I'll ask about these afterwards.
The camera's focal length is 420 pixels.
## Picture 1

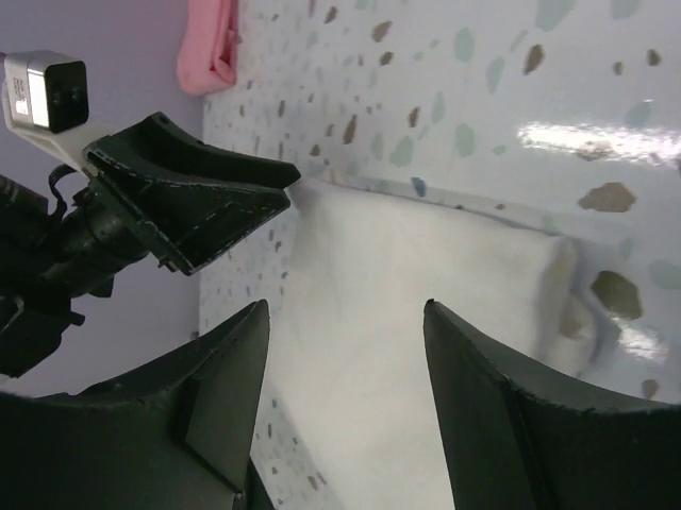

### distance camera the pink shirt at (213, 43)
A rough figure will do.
53 cm.

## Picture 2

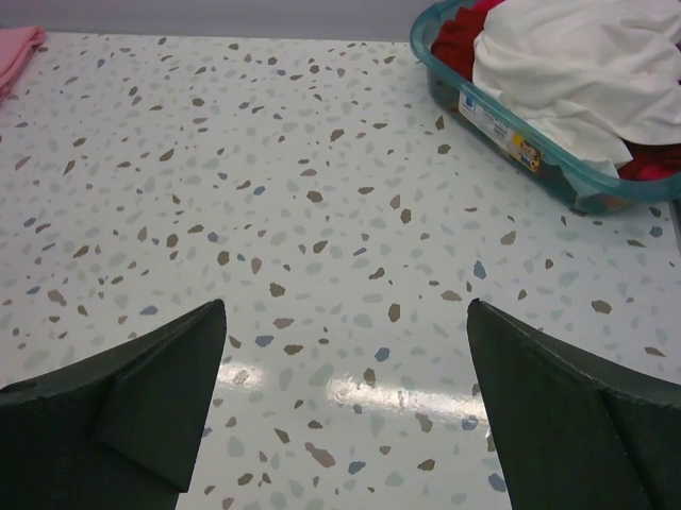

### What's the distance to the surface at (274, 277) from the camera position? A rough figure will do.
46 cm.

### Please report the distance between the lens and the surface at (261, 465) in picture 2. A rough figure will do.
37 cm.

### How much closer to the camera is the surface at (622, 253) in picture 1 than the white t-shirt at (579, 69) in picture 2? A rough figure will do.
23 cm.

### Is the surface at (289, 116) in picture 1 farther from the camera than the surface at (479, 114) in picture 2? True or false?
False.

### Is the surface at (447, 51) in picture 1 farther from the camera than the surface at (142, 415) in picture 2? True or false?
True.

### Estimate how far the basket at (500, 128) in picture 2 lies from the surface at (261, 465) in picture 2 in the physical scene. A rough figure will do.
43 cm.

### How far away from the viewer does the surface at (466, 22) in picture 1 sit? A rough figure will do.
22 cm.

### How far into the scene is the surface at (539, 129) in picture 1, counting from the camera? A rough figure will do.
18 cm.

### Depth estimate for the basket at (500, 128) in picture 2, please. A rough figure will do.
47 cm.

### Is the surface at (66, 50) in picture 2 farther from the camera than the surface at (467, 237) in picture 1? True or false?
True.

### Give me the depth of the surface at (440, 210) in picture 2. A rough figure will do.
49 cm.

